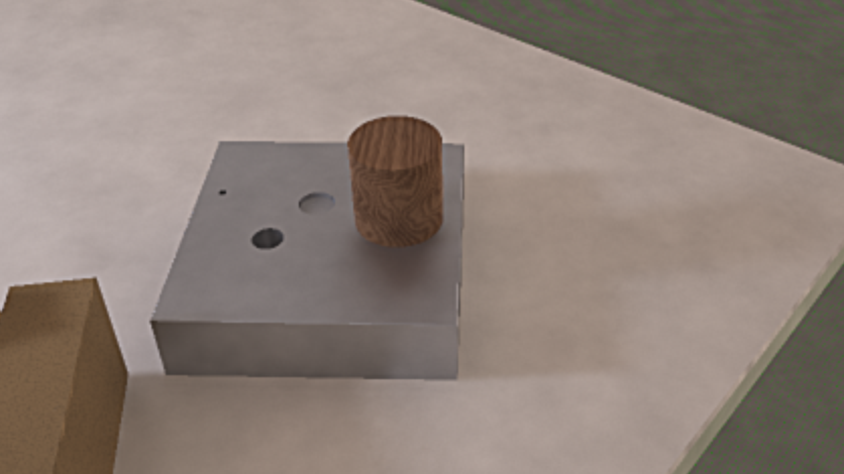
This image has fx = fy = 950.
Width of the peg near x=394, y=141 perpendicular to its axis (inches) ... 2.1
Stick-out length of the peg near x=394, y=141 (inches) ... 2.2
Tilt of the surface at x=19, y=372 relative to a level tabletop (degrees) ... 0
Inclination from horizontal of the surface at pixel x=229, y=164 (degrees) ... 0
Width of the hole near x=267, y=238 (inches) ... 0.7
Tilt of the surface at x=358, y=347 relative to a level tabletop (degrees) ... 90
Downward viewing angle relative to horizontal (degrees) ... 41
